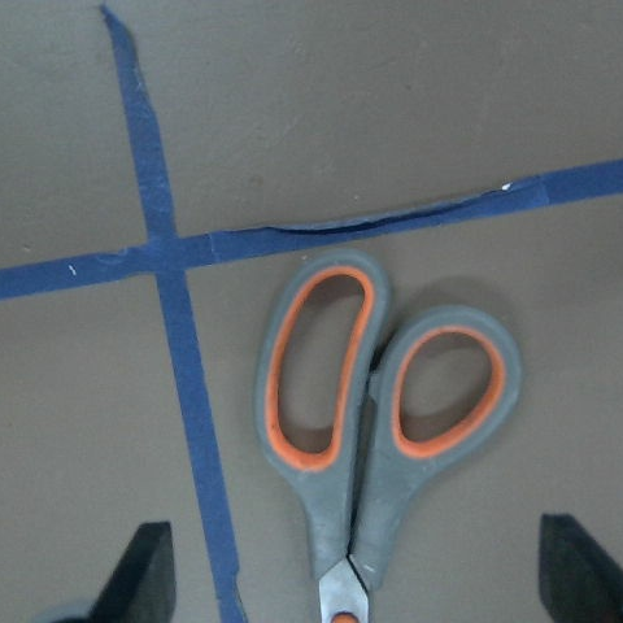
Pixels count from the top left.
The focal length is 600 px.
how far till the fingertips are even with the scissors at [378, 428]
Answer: 0.030 m
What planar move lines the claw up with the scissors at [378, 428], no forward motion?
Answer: 0.010 m right; 0.019 m up
